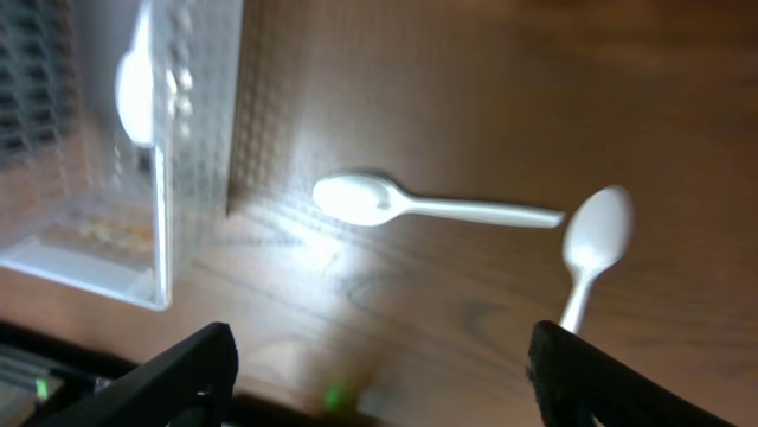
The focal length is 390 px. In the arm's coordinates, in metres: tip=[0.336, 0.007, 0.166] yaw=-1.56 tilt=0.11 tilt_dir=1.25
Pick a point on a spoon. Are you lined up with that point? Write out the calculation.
Spoon: pixel (596, 239)
Spot straight below the gripper: (404, 163)
Gap right in the image ≈ 0.131 m
Gap up in the image ≈ -0.047 m
Image right, in the arm's axes = (cos(yaw), sin(yaw)) = (cos(-1.56), sin(-1.56)) = (0.011, -1.000)
Image up, in the arm's axes = (-sin(yaw), cos(yaw)) = (1.000, 0.011)
Move = gap right × image right + gap up × image up = 0.131 × (0.011, -1.000) + (-0.047) × (1.000, 0.011) = (-0.046, -0.132) m
New position = tip + move = (0.336, 0.007) + (-0.046, -0.132) = (0.290, -0.125) m
Distance to move = √((-0.046)² + (-0.132)²) = 0.140 m
Lined up (within 0.02 m)? 0.140 ≥ 0.02, so no
